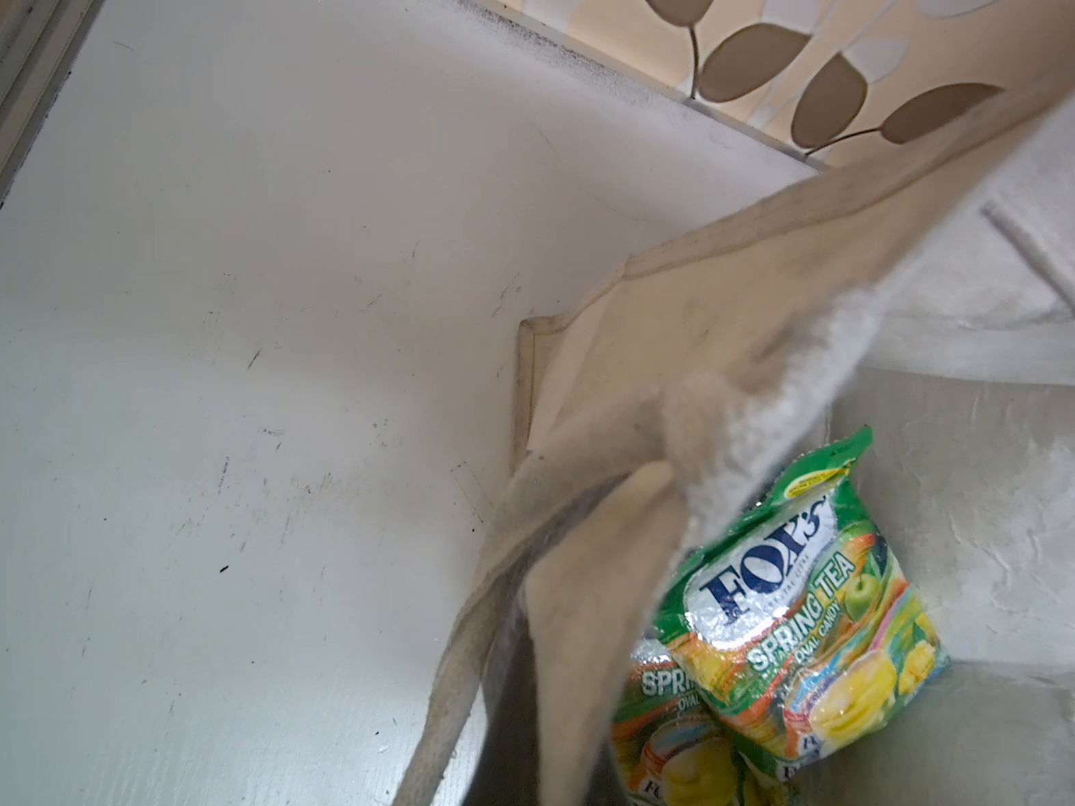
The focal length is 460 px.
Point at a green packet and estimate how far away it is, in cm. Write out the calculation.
Position in the image: (794, 625)
Endpoints: (684, 678), (896, 561)
Span in the image = √((896 - 684)² + (678 - 561)²) = 242 px
Physical span ≈ 11.4 cm
Distance = focal length × physical span / span in the image = 460 × 11.4 / 242 = 21.7 cm
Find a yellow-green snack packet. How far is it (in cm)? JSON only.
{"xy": [681, 764], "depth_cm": 22.1}
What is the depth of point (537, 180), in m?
0.389
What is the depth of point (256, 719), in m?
0.251
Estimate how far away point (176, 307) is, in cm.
28.0
